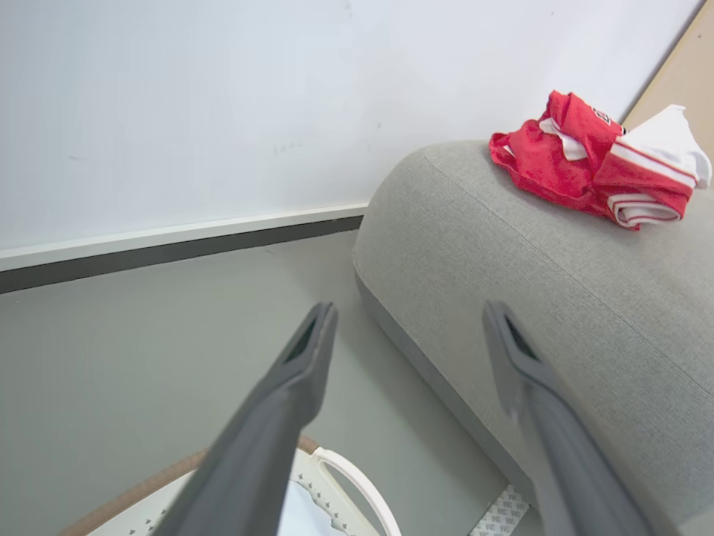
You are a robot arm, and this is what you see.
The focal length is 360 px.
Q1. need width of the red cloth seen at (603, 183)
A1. 4.2in

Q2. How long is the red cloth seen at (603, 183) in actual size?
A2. 8.3in

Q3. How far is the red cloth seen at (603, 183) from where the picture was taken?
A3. 16.0in

